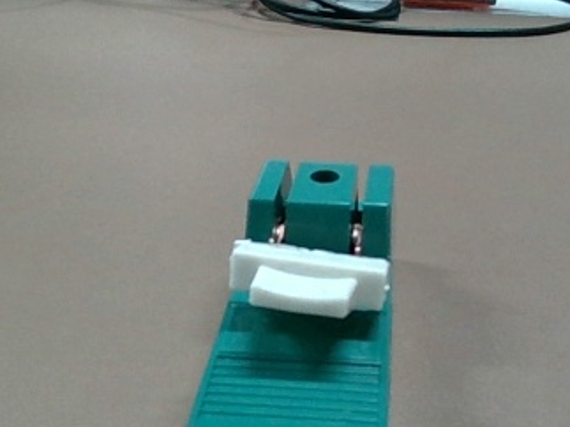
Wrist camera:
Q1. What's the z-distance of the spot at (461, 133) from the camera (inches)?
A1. Approximately 14.2 inches

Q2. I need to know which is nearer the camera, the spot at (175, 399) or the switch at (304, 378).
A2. The switch at (304, 378)

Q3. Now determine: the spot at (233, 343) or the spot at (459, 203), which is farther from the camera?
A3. The spot at (459, 203)

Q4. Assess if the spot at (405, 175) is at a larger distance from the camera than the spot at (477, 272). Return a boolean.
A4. True

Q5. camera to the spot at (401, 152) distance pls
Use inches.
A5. Approximately 13.3 inches

